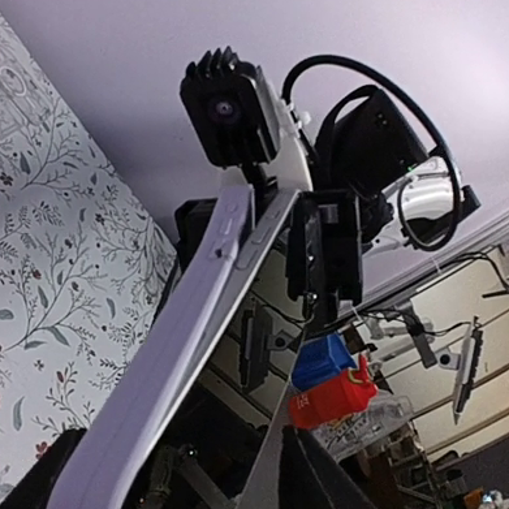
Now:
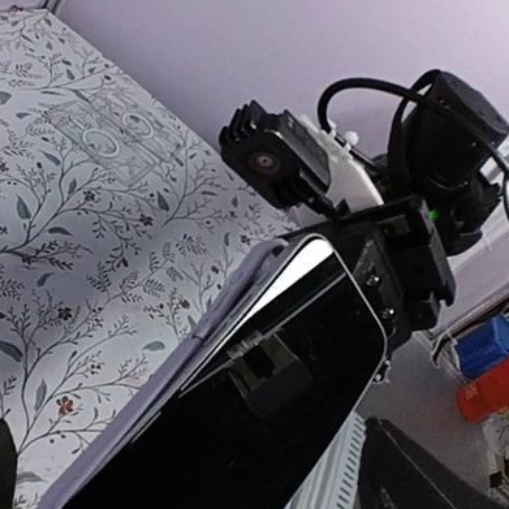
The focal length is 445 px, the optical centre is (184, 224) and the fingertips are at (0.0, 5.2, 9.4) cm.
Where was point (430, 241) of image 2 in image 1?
[357, 235]
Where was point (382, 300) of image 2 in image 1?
[310, 281]
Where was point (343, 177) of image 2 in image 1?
[283, 154]
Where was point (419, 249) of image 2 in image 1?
[347, 240]
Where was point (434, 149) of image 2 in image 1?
[361, 155]
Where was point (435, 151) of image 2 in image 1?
[362, 158]
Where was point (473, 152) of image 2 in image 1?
[397, 169]
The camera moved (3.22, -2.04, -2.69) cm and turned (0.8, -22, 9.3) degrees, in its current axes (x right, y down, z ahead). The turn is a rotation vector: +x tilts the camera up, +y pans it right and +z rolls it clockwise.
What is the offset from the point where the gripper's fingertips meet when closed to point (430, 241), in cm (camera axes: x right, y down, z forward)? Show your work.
Same point in image 1: (357, 235)
Lens distortion: too large to triangulate
Depth ≈ 19.6 cm
Right of the camera ≈ 12.1 cm
Down from the camera ≈ 0.8 cm
Offset = (right, down, depth) - fingertips = (12.1, 0.8, 19.6) - (0.0, 5.2, 9.4) = (12.1, -4.4, 10.2) cm
Between the fingers? no
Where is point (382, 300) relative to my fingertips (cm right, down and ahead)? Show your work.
Same point in image 1: (310, 281)
Lens distortion: too large to triangulate
Depth ≈ 19.4 cm
Right of the camera ≈ 9.3 cm
Down from the camera ≈ 3.6 cm
Offset = (right, down, depth) - fingertips = (9.3, 3.6, 19.4) - (0.0, 5.2, 9.4) = (9.3, -1.6, 10.0) cm
Between the fingers? no
